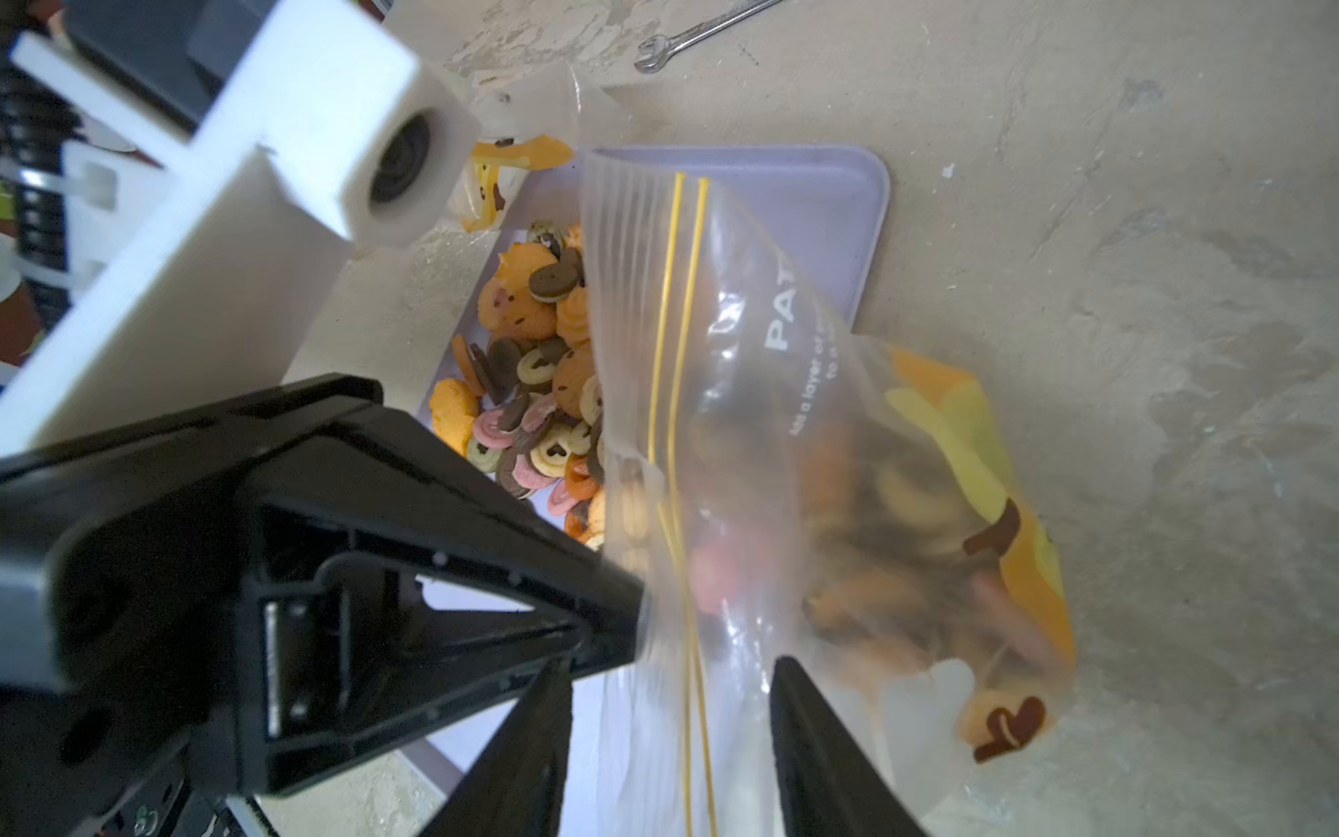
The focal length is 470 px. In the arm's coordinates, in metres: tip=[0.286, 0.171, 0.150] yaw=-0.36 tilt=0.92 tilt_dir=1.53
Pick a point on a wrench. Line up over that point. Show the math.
Wrench: at (657, 47)
Where the gripper would land: (783, 652)
Offset right in the image ≈ -0.061 m
Offset up in the image ≈ 0.406 m
Image right, in the arm's axes = (cos(yaw), sin(yaw)) = (cos(-0.36), sin(-0.36)) = (0.936, -0.352)
Image up, in the arm's axes = (-sin(yaw), cos(yaw)) = (0.352, 0.936)
Move = offset right × image right + offset up × image up = -0.061 × (0.936, -0.352) + 0.406 × (0.352, 0.936) = (0.086, 0.401) m
Target = tip + move = (0.286, 0.171) + (0.086, 0.401) = (0.372, 0.572) m
Distance to move = √(0.086² + 0.401²) = 0.410 m
Lined up already (within 0.02 m)? 0.410 ≥ 0.02, so no
